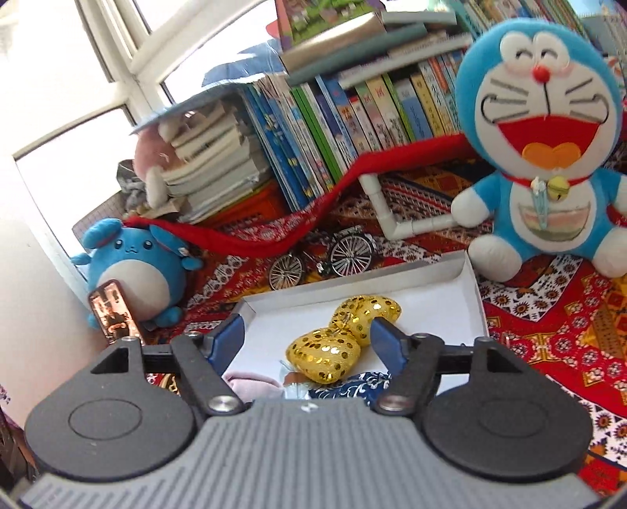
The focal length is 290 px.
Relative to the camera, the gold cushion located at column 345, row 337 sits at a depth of 24.7 centimeters.
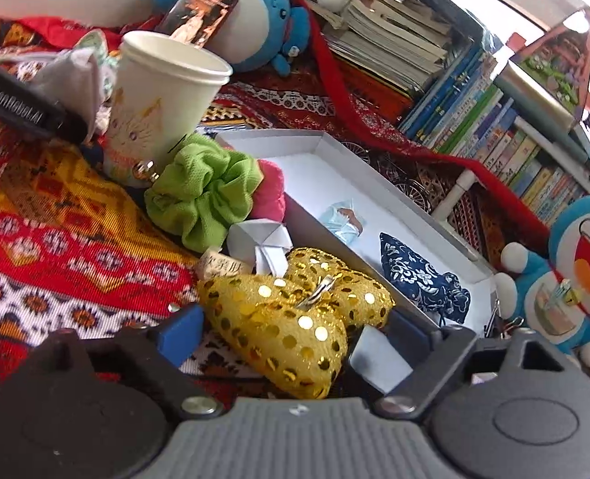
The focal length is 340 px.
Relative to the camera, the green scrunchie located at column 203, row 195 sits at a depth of 19.9 centimeters.
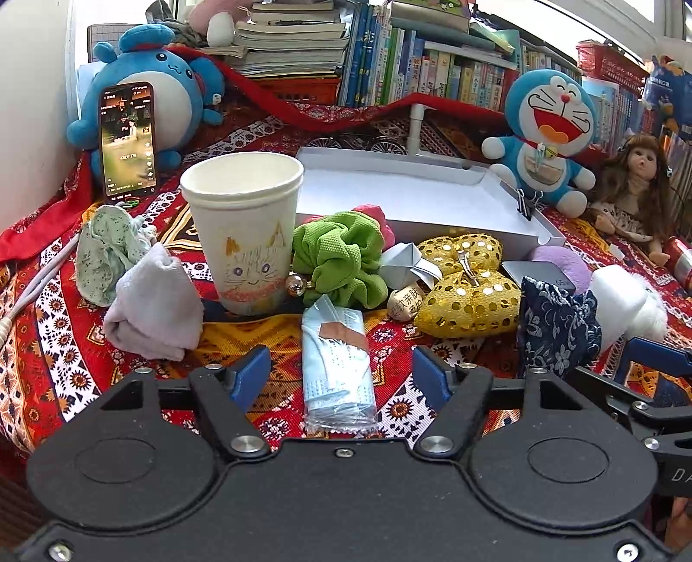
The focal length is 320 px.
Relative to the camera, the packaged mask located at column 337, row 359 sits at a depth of 17.7 centimeters.
